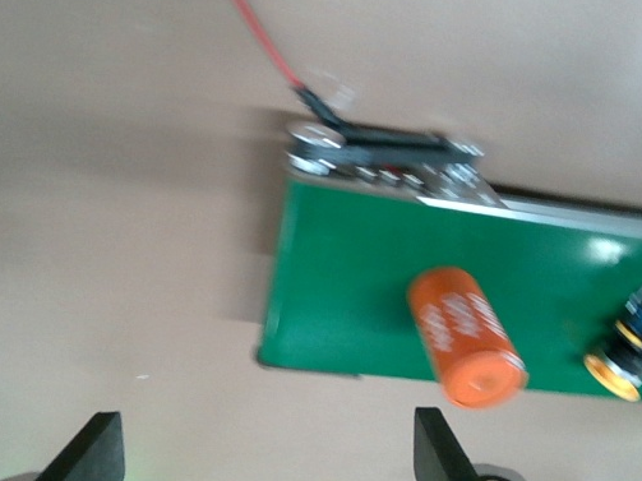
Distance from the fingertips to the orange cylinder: 6.0in.
